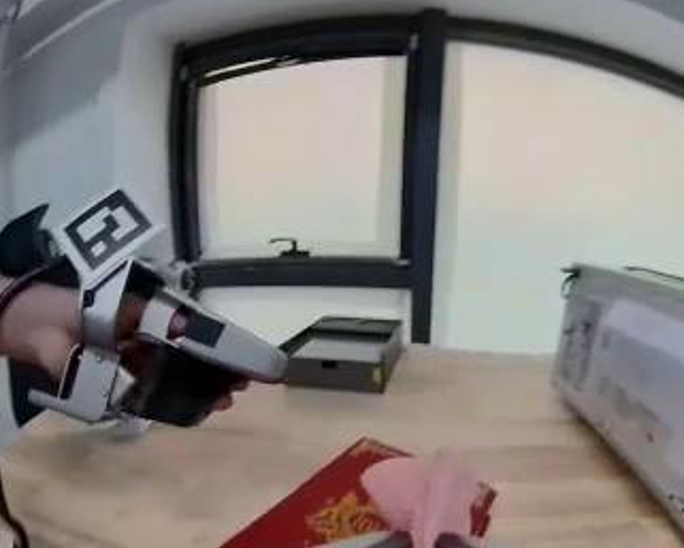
Give the depth of the book at (307, 527) relative to the camera. I need it in millimeters. Answer in JSON.
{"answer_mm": 222}
Figure out whether the spot at pixel (450, 480) or the spot at pixel (331, 399) is nearer the camera. Answer in JSON.
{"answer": "spot at pixel (450, 480)"}
For this photo, is the spot at pixel (350, 468) or the spot at pixel (145, 470) closer to the camera? Answer in JSON.
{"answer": "spot at pixel (350, 468)"}
Which lies at the greater depth: the spot at pixel (546, 197) or the spot at pixel (676, 316)? Answer in JSON.
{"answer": "spot at pixel (546, 197)"}
